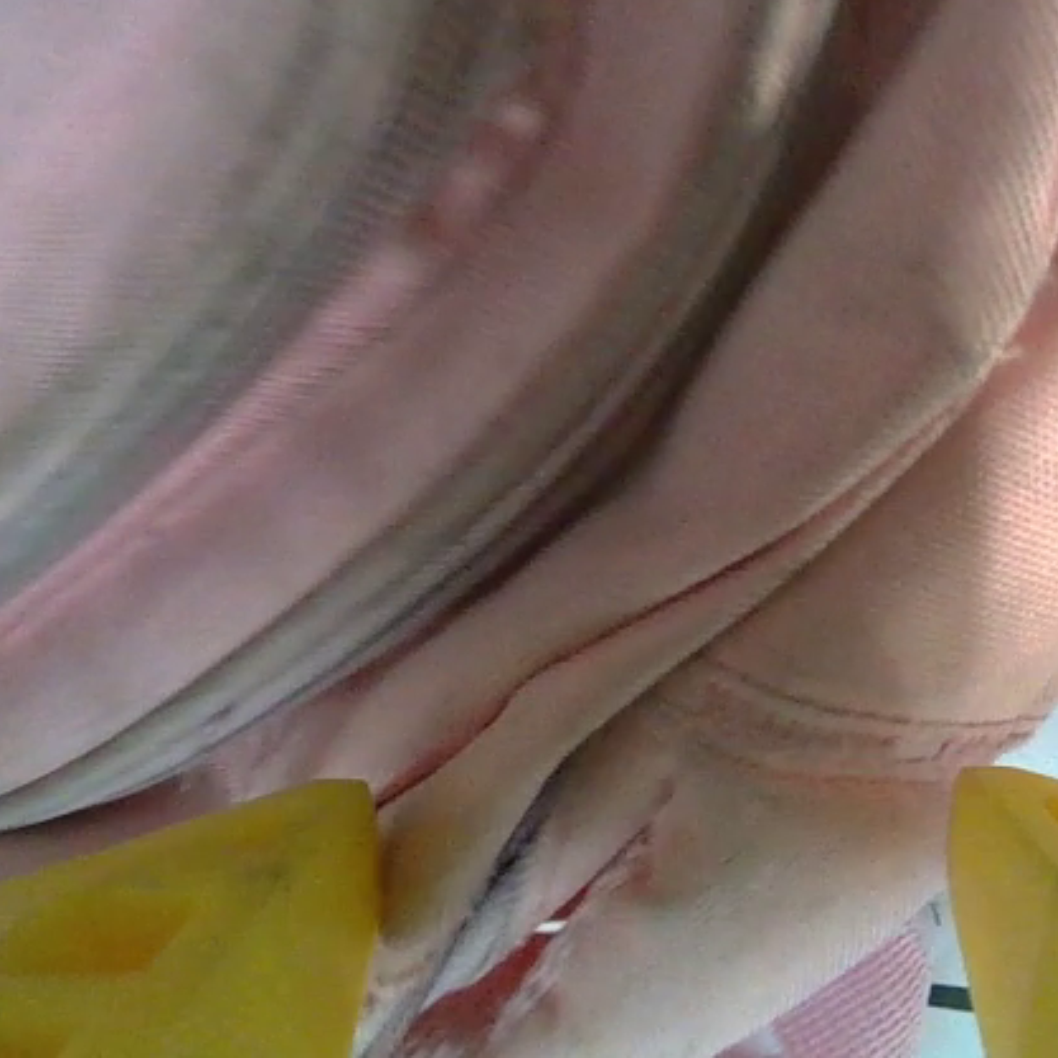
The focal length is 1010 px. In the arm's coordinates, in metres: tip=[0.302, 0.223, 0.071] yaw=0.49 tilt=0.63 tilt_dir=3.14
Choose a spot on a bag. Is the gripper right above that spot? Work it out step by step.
Bag: at (589, 346)
Where the gripper would land: (670, 819)
Error right in the image ≈ -0.012 m
Error up in the image ≈ 0.044 m
Image right, in the arm's axes = (cos(yaw), sin(yaw)) = (cos(0.49), sin(0.49)) = (0.882, 0.471)
Image up, in the arm's axes = (-sin(yaw), cos(yaw)) = (-0.471, 0.882)
Move = error right × image right + error up × image up = -0.012 × (0.882, 0.471) + 0.044 × (-0.471, 0.882) = (-0.031, 0.033) m
Goal = tip + move = (0.302, 0.223) + (-0.031, 0.033) = (0.271, 0.256) m
Distance to move = √((-0.031)² + 0.033²) = 0.045 m
Lined up (within 0.02 m)? 0.045 ≥ 0.02, so no
